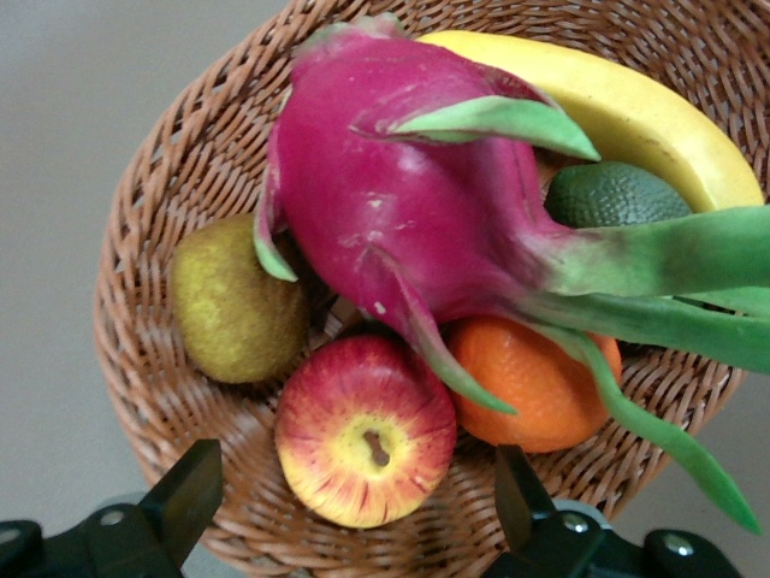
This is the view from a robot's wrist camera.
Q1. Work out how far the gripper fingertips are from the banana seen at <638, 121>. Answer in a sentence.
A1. The straight-line distance between the gripper tips and the banana seen at <638, 121> is 19cm.

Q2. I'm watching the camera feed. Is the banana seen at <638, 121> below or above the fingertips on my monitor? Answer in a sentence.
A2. In the image, the banana seen at <638, 121> is above the fingertips.

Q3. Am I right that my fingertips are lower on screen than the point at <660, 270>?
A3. Yes.

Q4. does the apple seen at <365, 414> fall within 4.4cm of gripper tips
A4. yes

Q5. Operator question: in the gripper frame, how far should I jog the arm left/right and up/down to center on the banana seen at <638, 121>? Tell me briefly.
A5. Move the gripper 12cm right and 14cm up.

